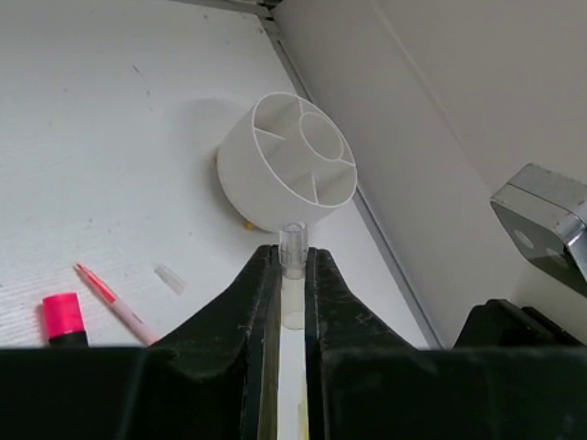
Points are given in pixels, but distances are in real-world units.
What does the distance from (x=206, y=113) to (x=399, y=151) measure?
30.6cm

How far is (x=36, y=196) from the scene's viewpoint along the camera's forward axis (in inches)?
17.82

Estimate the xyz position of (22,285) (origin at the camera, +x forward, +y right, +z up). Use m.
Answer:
(0.414, -0.213, -0.051)

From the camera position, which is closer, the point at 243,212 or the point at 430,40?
the point at 243,212

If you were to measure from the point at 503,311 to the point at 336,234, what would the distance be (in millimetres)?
485

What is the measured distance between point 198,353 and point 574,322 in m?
0.169

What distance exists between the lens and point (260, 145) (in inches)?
21.54

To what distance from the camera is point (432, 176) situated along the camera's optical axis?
0.749 meters

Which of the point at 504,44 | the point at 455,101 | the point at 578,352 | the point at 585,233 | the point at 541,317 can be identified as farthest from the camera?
the point at 455,101

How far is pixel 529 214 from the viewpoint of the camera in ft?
0.589

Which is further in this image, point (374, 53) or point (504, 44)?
point (374, 53)

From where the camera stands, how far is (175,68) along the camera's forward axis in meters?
0.633

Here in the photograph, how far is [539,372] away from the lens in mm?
32

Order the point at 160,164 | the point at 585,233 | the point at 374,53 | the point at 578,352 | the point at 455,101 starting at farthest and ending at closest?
the point at 374,53, the point at 455,101, the point at 160,164, the point at 585,233, the point at 578,352

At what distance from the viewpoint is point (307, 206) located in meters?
0.538

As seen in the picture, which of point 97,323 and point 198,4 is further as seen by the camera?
point 198,4

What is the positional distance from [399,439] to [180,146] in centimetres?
57.7

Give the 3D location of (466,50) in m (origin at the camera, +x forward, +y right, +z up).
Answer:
(0.693, 0.240, 0.235)

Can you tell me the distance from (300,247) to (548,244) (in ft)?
0.323

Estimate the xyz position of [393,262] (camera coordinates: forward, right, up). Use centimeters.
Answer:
(75.6, 14.8, -6.2)

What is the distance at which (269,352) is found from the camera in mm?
90

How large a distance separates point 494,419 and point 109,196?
1.655 ft

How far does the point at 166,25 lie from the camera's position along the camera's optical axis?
658mm
